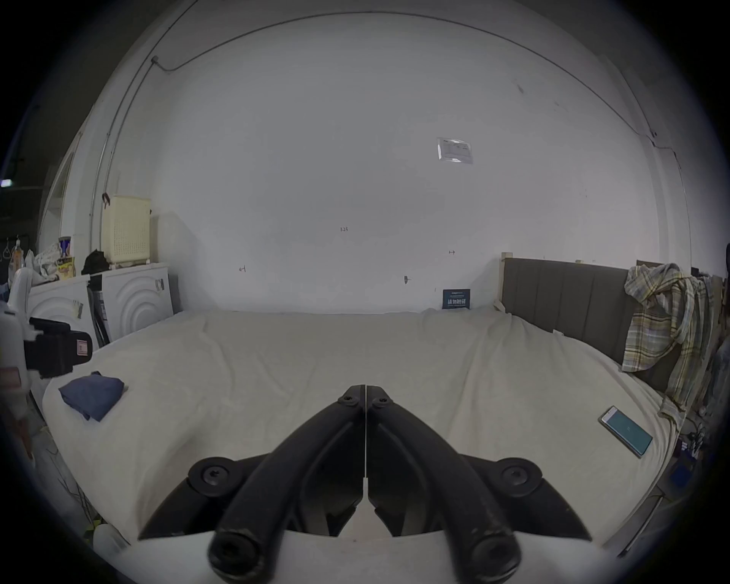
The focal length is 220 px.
- Taking 70 centimetres as the threshold, is the point at (519, 237) beyond it from the camera?
- yes
- Taking 30 centimetres as the threshold, is the point at (441, 355) beyond it from the camera?
- yes
- Taking 200 centimetres as the threshold, is the point at (282, 112) beyond it from the camera?
- no
- Taking 250 centimetres as the threshold, is the point at (386, 132) beyond it from the camera?
- no
- Taking 60 centimetres as the threshold, is the point at (503, 227) beyond it from the camera?
- yes
